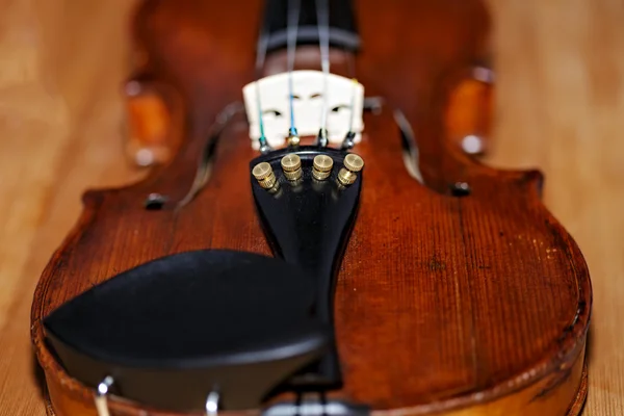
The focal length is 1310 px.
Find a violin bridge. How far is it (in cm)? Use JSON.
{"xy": [304, 106], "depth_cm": 50.4}
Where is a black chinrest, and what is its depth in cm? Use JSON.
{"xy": [191, 329], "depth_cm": 39.8}
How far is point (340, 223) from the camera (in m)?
0.440
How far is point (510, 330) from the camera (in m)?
0.420
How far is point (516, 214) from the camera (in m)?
0.472
